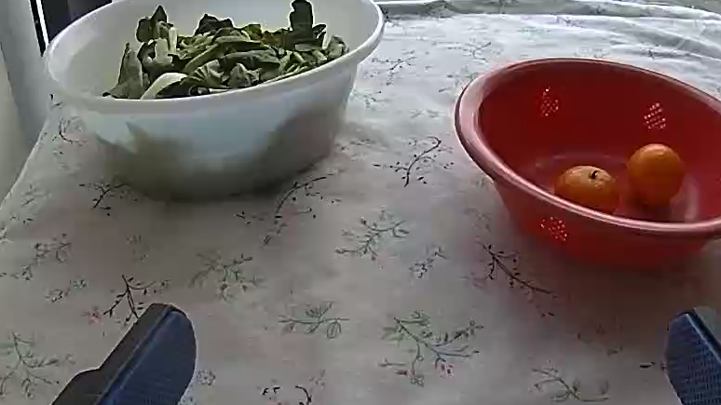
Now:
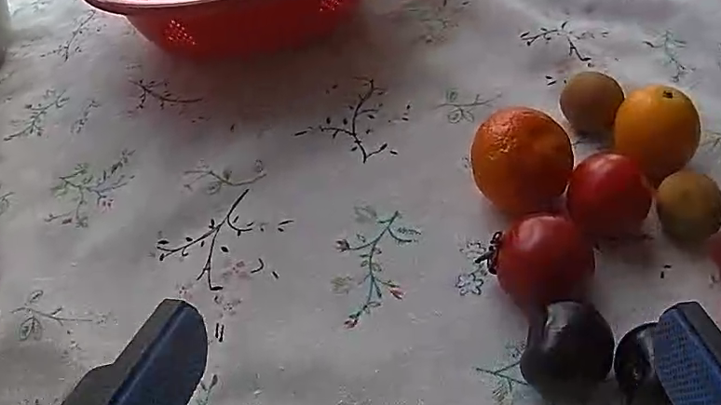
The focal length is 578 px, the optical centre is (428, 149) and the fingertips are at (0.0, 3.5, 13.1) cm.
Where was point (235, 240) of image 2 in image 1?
out of view
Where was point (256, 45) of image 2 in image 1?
[617, 263]
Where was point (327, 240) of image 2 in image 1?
out of view
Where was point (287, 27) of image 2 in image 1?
[654, 260]
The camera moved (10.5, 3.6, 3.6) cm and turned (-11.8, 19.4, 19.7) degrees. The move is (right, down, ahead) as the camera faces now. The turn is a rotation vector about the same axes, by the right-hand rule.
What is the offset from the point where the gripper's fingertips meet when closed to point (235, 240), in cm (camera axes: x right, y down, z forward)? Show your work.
Same point in image 1: out of view, so can't triangulate
Estimated depth ≈ 24.7 cm
Right of the camera ≈ -8.7 cm
Down from the camera ≈ 4.1 cm
From the fingertips = (right, down, depth) - fingertips = (-8.7, 4.1, 24.7) - (0.0, 3.5, 13.1) = (-8.7, 0.6, 11.6) cm
If I closed now, would that point be between the fingertips? no
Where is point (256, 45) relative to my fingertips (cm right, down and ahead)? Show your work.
Same point in image 1: (617, 263)
Lens distortion: too large to triangulate
Estimated depth ≈ 32.4 cm
Right of the camera ≈ -10.1 cm
Down from the camera ≈ -6.1 cm
From the fingertips = (right, down, depth) - fingertips = (-10.1, -6.1, 32.4) - (0.0, 3.5, 13.1) = (-10.1, -9.6, 19.3) cm
If I closed now, would that point be between the fingertips? no
